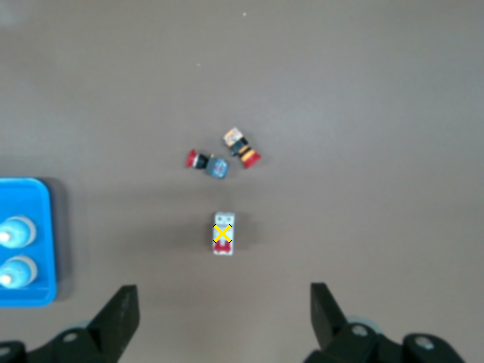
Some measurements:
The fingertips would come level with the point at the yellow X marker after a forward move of 0.36 meters.
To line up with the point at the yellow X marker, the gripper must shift left.
